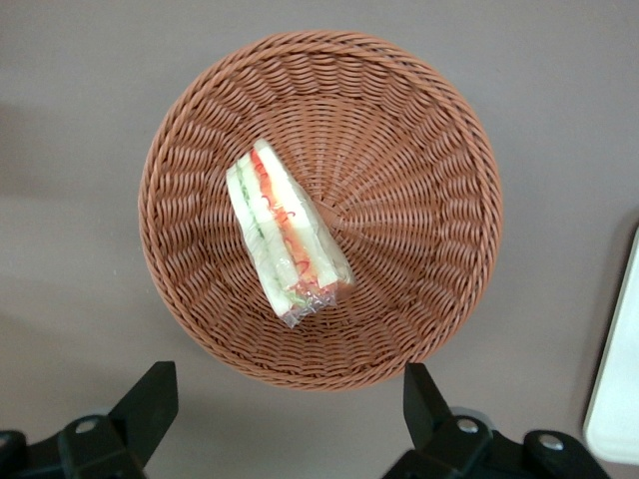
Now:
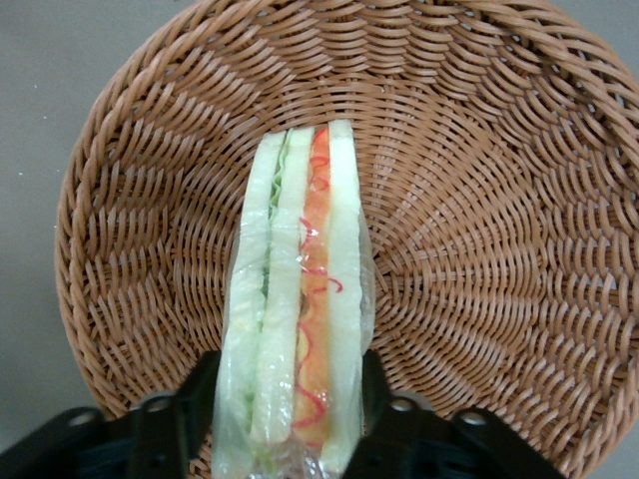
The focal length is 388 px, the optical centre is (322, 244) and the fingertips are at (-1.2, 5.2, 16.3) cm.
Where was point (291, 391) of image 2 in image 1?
[292, 265]
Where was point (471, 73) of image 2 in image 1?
[356, 82]
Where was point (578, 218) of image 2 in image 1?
[439, 149]
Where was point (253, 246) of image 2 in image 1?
[247, 221]
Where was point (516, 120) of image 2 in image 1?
[390, 101]
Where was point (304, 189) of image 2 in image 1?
[256, 182]
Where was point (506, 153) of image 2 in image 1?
[392, 121]
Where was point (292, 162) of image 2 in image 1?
[245, 174]
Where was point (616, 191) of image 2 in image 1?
[448, 125]
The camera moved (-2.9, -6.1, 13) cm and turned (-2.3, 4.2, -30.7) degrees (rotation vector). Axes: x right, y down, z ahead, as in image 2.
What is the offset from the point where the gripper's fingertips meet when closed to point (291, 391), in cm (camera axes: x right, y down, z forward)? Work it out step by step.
Same point in image 1: (292, 265)
Lens distortion: small
Without the rotation = (292, 265) rotated by (2.3, -4.2, 30.7) degrees = (262, 224)
Shift in y = 224 - 391 = -167 px
Pixels from centre = 224 - 244 = -20 px
Depth = (focal length * move down - pixels from centre * move ahead) / shift = (388 * (-6.1) - (-20) * 13) / (-167) = (-2366.8 - (-260)) / (-167) = -2106.8 / (-167) = 12.6 cm
Right of the camera = (x - centre x) * depth / focal length = (291 - 322) * 12.6 / 388 = -1.0 cm
Down from the camera = (y - centre y) * depth / focal length = (391 - 244) * 12.6 / 388 = 4.8 cm
From the fingertips = (right, down, depth) - fingertips = (-1.0, 4.8, 12.6) - (-1.2, 5.2, 16.3) = (0.2, -0.4, -3.7) cm
Between the fingers? maybe
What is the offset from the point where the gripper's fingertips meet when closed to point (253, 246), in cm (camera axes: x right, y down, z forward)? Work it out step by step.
Same point in image 1: (247, 221)
Lens distortion: small
Without the rotation = (247, 221) rotated by (2.3, -4.2, 30.7) degrees = (245, 162)
Shift in y = 162 - 246 = -84 px
Pixels from centre = 162 - 244 = -82 px
Depth = (focal length * move down - pixels from centre * move ahead) / shift = (388 * (-6.1) - (-82) * 13) / (-84) = (-2366.8 - (-1066)) / (-84) = -1300.8 / (-84) = 15.5 cm
Right of the camera = (x - centre x) * depth / focal length = (253 - 322) * 15.5 / 388 = -2.8 cm
Down from the camera = (y - centre y) * depth / focal length = (246 - 244) * 15.5 / 388 = 0.1 cm
From the fingertips = (right, down, depth) - fingertips = (-2.8, 0.1, 15.5) - (-1.2, 5.2, 16.3) = (-1.6, -5.1, -0.8) cm
Between the fingers? no
